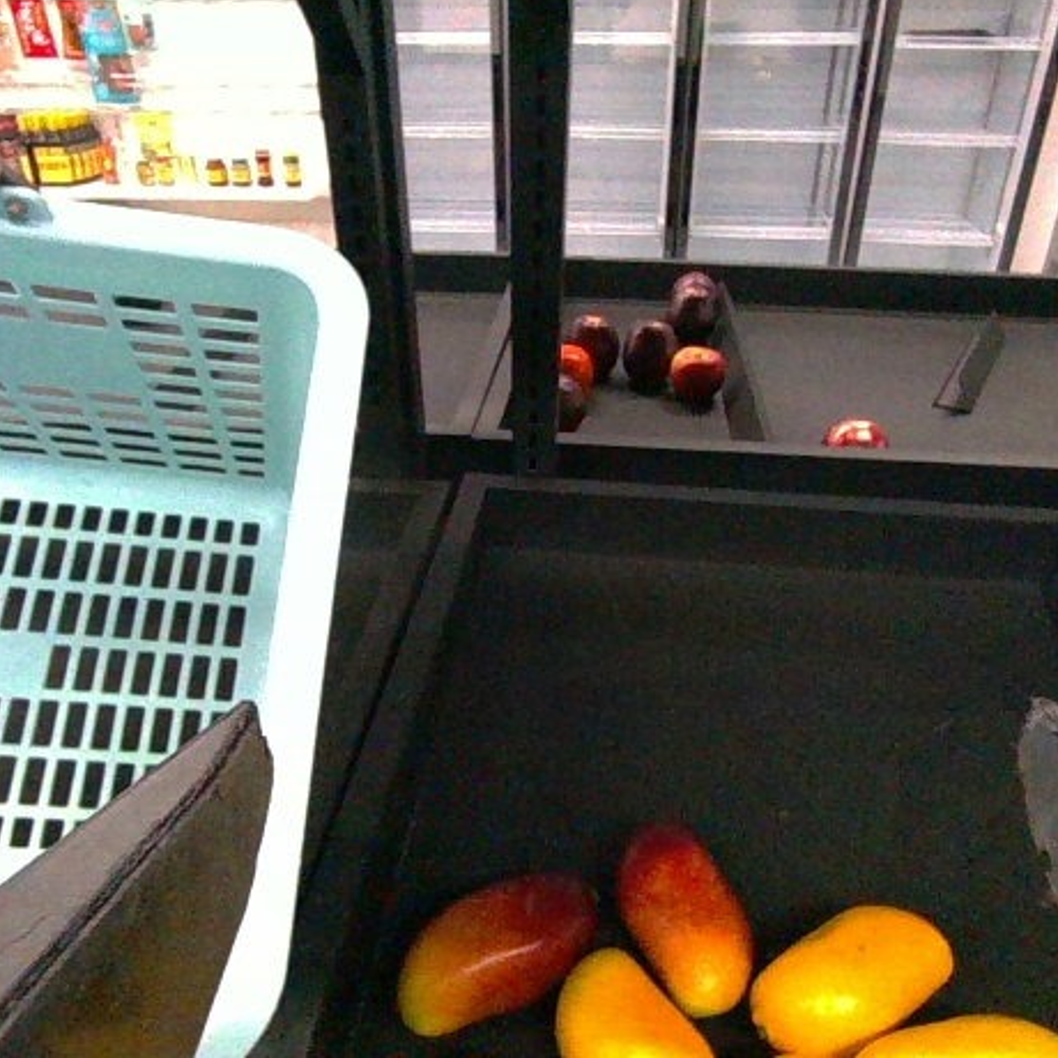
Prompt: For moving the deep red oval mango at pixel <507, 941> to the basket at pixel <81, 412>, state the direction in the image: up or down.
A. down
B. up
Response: B.

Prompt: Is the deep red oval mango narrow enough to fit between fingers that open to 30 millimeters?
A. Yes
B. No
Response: B.

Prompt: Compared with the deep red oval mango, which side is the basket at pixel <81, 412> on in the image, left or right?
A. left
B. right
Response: A.

